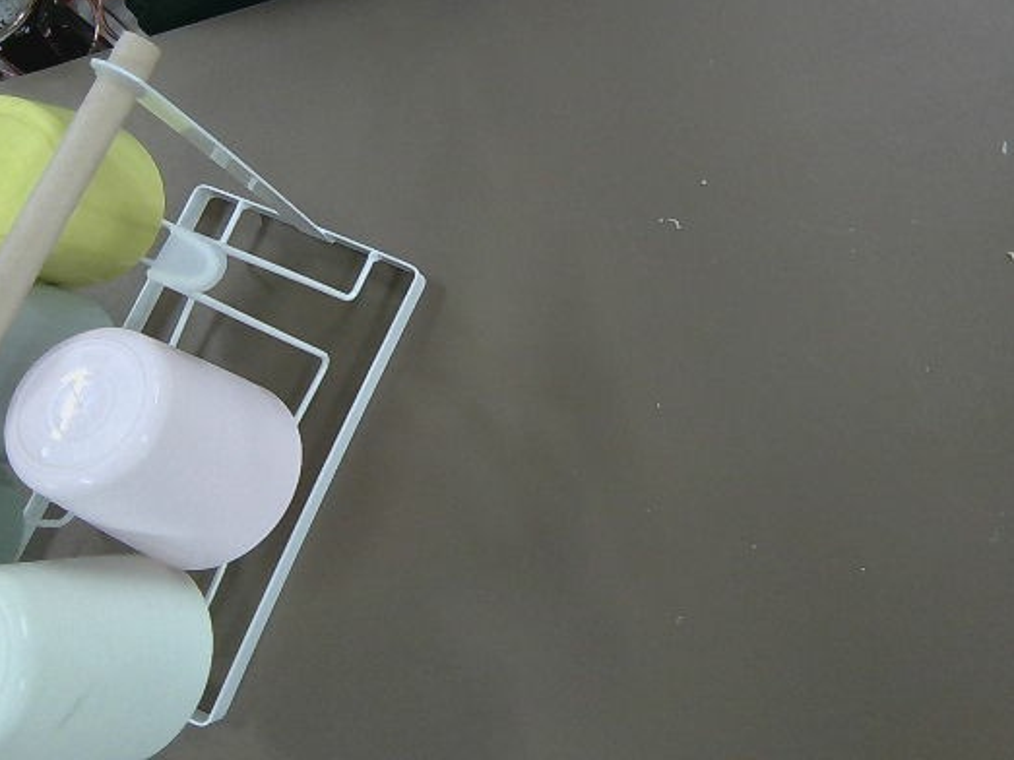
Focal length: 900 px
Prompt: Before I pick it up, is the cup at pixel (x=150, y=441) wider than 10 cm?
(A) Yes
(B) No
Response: B

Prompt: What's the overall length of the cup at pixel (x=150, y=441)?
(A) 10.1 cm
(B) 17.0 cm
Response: A

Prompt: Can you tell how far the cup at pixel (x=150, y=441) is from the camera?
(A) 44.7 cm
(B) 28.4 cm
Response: B

